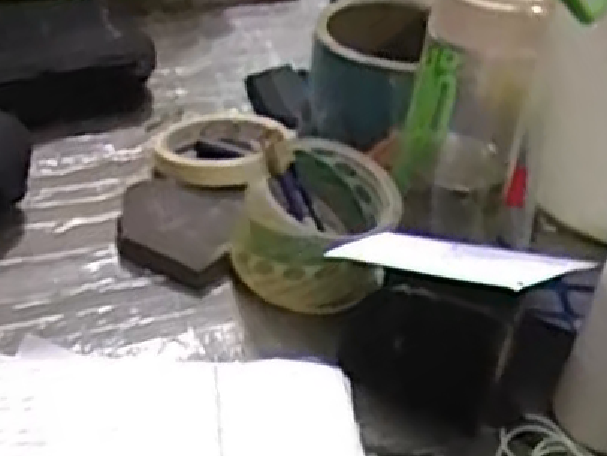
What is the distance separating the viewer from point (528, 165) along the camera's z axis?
66.0 cm

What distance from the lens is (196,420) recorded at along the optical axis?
0.50m

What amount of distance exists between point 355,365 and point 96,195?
0.759 feet

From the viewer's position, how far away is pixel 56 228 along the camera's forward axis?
2.146 ft

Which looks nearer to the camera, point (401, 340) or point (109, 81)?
point (401, 340)

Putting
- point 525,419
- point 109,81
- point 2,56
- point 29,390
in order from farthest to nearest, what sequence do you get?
point 109,81
point 2,56
point 525,419
point 29,390

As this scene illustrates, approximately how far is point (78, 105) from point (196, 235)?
0.17 m

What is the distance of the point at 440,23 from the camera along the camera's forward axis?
1.895ft

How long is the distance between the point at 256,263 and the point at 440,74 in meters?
0.16

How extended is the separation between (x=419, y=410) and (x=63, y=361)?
0.19m

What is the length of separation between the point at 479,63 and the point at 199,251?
20.1 centimetres

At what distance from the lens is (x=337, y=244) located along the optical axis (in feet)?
1.84

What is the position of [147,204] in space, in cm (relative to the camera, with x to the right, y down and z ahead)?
(-10.1, -1.5, 66.1)

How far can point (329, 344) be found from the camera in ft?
1.91

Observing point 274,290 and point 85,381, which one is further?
point 274,290

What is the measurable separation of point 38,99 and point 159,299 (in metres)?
0.20

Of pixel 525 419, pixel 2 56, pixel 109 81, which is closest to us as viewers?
pixel 525 419

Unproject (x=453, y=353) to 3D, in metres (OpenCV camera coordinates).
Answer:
(0.082, 0.069, 0.559)

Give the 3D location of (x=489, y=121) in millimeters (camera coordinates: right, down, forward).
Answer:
(113, -64, 622)

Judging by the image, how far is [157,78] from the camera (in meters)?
0.79

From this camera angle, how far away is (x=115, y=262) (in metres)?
0.62

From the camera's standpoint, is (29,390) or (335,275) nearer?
(29,390)

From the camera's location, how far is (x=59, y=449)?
48.6 centimetres
